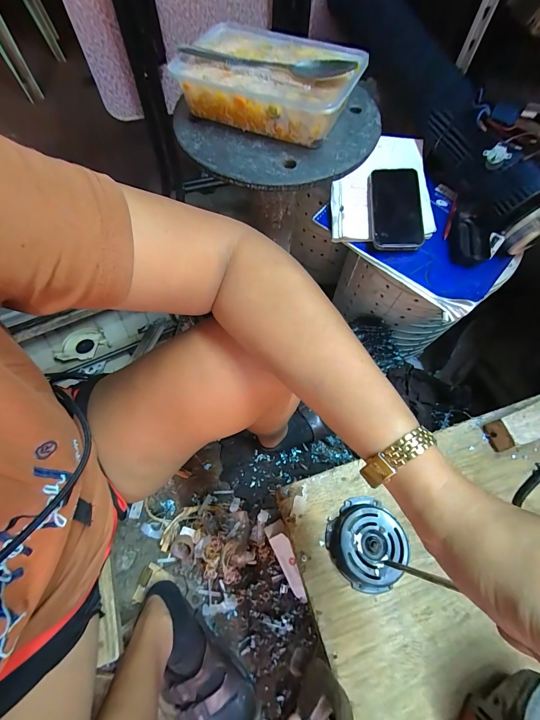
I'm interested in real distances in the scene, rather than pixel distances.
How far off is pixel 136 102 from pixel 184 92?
54.4 centimetres

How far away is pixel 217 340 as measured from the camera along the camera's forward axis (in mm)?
271

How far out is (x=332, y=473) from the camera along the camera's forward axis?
15.46 inches

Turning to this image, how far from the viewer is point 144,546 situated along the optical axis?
635 millimetres

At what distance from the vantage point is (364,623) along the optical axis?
32.7cm

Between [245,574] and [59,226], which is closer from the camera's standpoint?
[59,226]

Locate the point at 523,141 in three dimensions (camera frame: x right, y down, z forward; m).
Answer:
(0.364, -0.313, 0.432)

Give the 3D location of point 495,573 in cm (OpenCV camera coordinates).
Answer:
(9.8, 9.3, 13.1)

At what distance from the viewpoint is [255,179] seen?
274 millimetres

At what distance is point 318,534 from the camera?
36.3cm

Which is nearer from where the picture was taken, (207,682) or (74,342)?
(207,682)

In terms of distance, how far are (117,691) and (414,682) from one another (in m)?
0.36

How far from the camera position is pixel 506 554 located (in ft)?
0.44

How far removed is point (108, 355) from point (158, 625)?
59.4 centimetres

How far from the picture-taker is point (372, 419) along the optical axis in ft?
0.59

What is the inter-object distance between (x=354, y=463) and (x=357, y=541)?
3.56 inches

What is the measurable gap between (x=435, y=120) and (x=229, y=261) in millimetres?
516

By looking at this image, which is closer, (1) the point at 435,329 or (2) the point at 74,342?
(1) the point at 435,329

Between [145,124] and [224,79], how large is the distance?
58.8cm

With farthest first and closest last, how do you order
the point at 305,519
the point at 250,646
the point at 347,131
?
the point at 250,646 → the point at 305,519 → the point at 347,131

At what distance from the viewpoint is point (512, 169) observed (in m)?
0.45

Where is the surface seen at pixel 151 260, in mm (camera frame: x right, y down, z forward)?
(-75, -63, 190)

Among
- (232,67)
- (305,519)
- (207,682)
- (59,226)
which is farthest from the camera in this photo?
(207,682)
